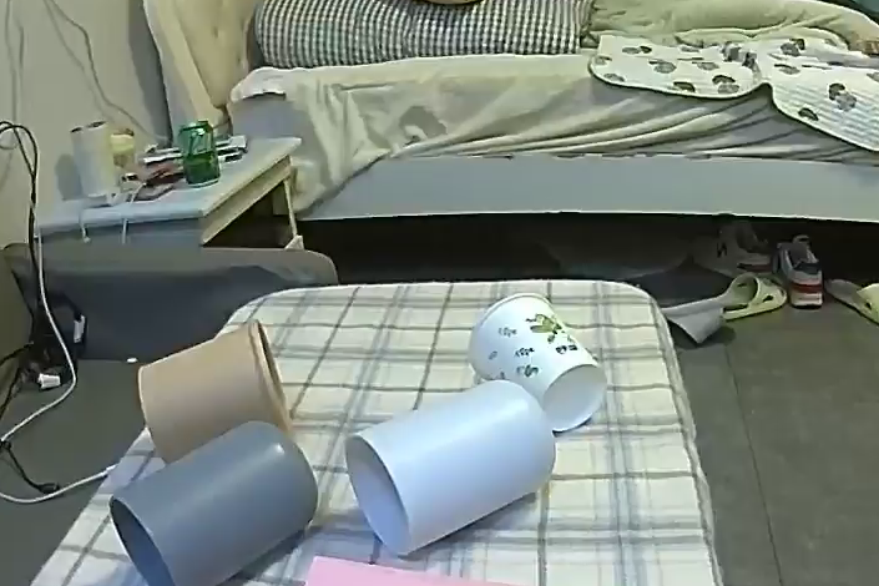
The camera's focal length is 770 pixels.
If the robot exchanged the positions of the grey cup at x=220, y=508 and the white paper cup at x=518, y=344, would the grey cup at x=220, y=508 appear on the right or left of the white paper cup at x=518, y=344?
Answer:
right
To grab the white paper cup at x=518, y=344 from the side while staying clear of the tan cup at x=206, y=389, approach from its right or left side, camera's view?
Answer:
right
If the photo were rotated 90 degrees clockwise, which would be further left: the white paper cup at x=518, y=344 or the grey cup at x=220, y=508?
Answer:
the grey cup
